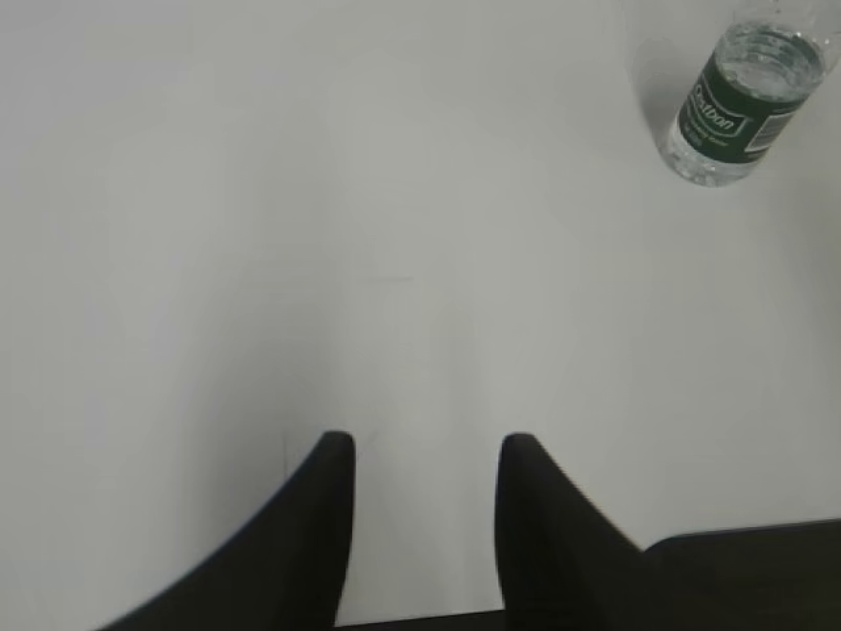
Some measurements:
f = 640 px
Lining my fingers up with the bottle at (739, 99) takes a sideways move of 0.165 m right.
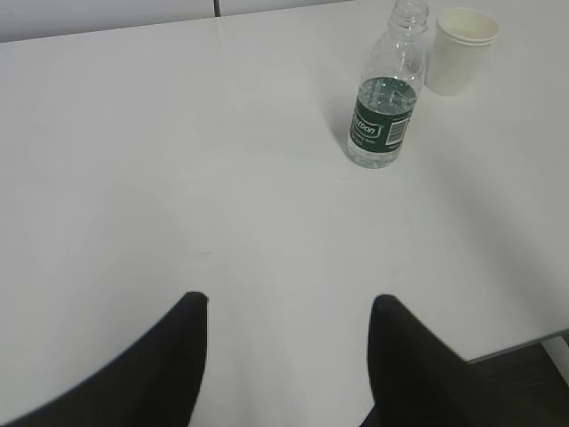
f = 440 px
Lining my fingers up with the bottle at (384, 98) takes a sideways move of 0.088 m right.
